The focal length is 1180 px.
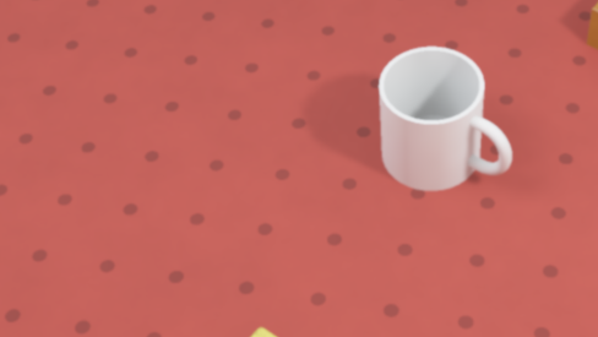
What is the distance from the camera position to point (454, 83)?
0.968m

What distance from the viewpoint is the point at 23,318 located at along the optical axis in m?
0.916

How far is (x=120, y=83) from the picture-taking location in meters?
1.066

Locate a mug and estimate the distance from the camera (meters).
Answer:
[434,98], 0.991 meters

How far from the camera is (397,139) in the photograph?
0.929 metres
